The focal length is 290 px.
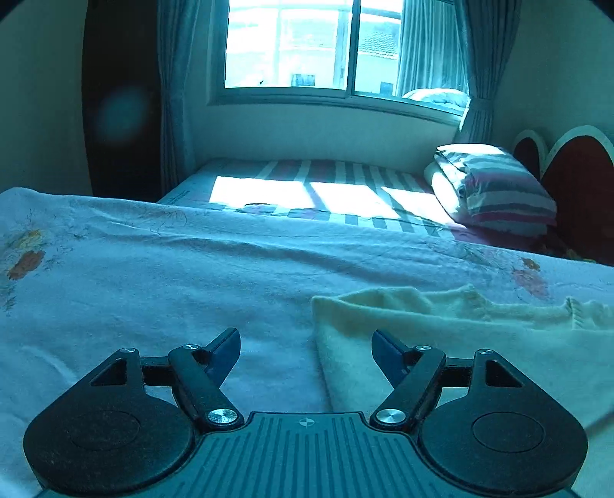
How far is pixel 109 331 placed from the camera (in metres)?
0.17

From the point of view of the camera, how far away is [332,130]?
1618 millimetres

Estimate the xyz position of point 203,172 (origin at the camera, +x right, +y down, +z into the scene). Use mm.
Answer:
(-566, -508, 1462)

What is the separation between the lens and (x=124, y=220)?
0.30 metres

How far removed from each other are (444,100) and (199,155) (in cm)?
180.8

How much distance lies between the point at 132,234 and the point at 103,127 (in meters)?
2.15

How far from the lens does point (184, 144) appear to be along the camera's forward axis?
5.161 ft

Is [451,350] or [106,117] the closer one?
[451,350]

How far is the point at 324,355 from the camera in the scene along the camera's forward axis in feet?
0.56

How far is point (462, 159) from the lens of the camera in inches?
45.36

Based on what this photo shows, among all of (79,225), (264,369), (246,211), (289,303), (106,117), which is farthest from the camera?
(106,117)

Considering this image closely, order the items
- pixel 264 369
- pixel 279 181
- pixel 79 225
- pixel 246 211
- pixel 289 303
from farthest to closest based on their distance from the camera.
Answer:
pixel 279 181, pixel 246 211, pixel 79 225, pixel 289 303, pixel 264 369

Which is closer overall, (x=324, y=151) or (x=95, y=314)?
(x=95, y=314)

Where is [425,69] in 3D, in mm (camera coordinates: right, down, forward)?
(904, -1465, 1653)

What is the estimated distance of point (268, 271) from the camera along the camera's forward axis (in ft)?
0.78

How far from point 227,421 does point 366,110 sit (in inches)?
70.85

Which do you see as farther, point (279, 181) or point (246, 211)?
point (279, 181)

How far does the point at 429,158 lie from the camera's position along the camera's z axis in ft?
5.32

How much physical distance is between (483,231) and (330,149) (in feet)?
3.42

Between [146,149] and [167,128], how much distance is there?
313 mm

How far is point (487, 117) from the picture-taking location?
52.57 inches

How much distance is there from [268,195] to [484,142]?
1.40m

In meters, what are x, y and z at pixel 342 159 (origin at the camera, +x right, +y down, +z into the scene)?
(0.229, -0.651, 1.706)
